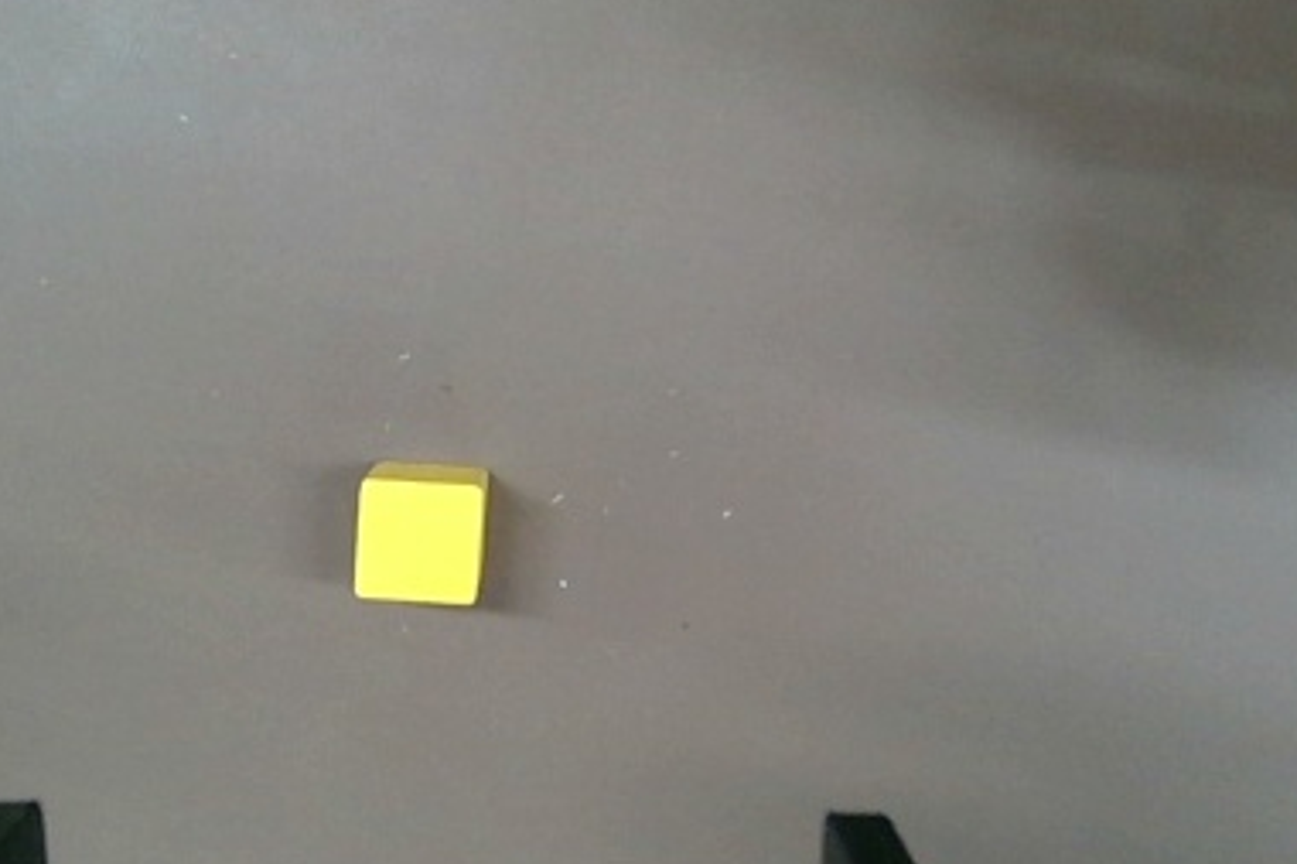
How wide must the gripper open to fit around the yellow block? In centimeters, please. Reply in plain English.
Approximately 4.9 centimeters.
